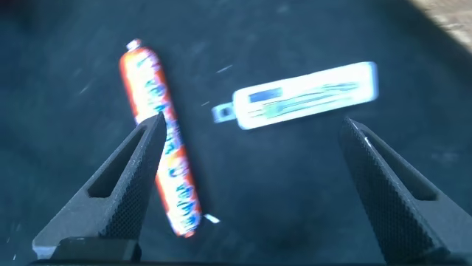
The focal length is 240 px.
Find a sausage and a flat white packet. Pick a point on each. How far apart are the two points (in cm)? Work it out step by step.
Sausage: at (174, 161), depth: about 20.3 cm
Flat white packet: at (302, 94), depth: about 21.7 cm
Offset in the image plane: about 12.7 cm
Depth offset = 21.7 - 20.3 = 1.4 cm
Total distance = sqrt(offset in the image plane^2 + depth offset^2) = sqrt(12.7^2 + 1.4^2) = 12.8 cm
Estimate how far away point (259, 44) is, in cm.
21.1
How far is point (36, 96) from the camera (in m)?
0.206
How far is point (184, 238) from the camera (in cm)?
24.6
